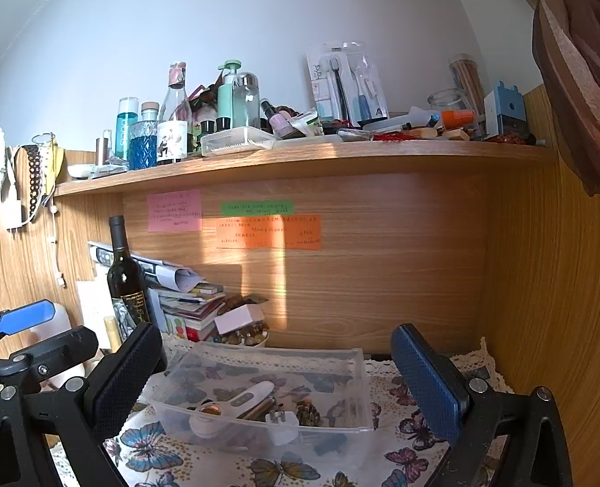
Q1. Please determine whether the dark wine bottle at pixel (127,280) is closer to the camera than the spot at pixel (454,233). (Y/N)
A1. Y

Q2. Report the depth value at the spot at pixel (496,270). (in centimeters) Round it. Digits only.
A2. 35

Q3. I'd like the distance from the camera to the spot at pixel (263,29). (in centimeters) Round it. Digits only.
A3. 41

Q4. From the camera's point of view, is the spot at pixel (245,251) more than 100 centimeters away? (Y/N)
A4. N

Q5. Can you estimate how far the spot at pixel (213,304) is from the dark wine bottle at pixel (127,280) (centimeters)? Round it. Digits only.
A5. 15

